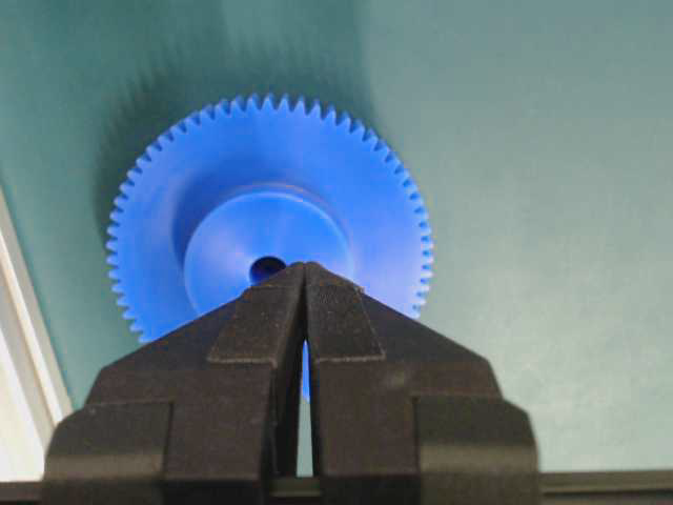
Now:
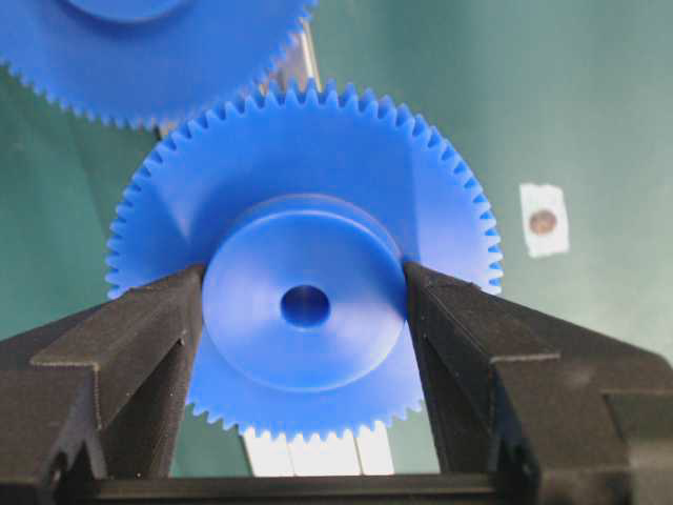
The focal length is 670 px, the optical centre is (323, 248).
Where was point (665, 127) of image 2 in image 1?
[409, 121]
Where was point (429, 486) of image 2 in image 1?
on the gripper
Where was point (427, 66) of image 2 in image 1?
[99, 33]
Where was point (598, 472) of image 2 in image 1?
on the gripper
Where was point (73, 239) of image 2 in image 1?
out of view
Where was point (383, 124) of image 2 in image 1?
moved
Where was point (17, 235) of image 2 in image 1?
out of view
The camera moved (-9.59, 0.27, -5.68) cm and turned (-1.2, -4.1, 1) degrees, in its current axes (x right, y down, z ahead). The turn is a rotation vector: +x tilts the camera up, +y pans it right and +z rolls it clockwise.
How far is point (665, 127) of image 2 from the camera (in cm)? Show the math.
Same point in image 1: (409, 121)
Lens distortion: small
Without the rotation = (409, 121) rotated by (1.2, 4.1, -1) degrees = (456, 103)
Parallax in x = 456 - 665 = -209 px
Pixels from centre = 456 - 323 = 133 px
Depth = (focal length * move right - pixels from centre * move ahead) / parallax = (670 * (-9.59) - 133 * (-5.68)) / (-209) = (-6425.3 - (-755.44)) / (-209) = -5669.86 / (-209) = 27.1 cm
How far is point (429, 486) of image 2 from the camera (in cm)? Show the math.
Same point in image 1: it moves with the camera, so can't triangulate
Depth ≈ 8.0 cm
